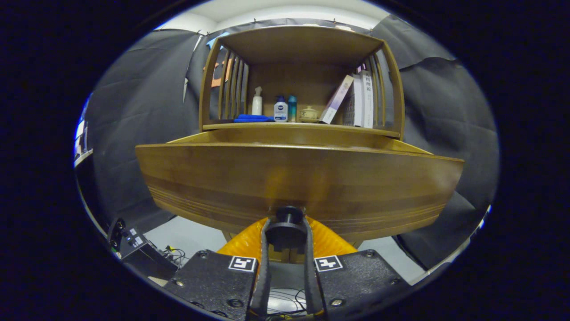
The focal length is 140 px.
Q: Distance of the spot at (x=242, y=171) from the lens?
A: 13.1 cm
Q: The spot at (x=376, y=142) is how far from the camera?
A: 32.9 cm
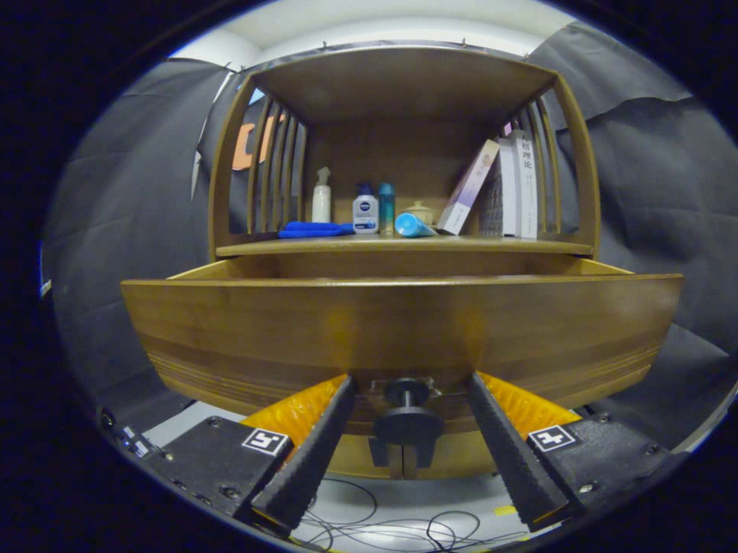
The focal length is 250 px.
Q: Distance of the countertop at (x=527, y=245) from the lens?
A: 24.9 cm
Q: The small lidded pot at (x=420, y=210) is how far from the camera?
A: 51.7 cm
